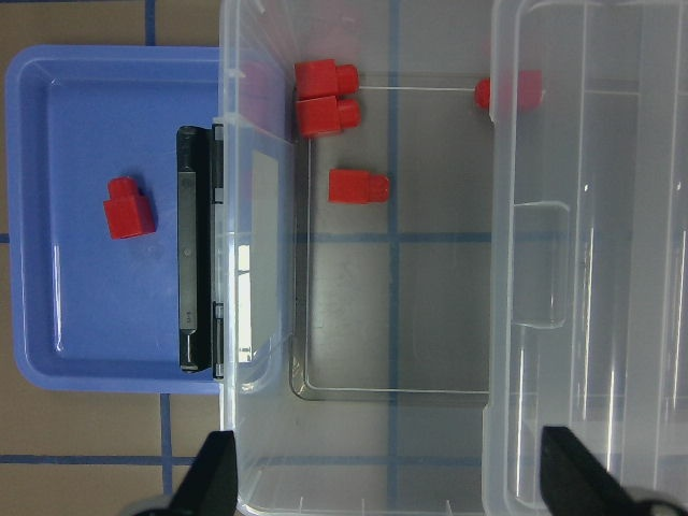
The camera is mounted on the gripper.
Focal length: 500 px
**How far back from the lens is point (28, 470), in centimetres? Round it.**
53

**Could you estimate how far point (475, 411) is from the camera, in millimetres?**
518

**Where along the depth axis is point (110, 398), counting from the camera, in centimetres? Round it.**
52

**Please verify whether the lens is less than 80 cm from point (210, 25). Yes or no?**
yes

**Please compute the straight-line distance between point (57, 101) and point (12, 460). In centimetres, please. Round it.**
38

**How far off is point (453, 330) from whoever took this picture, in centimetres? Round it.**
51

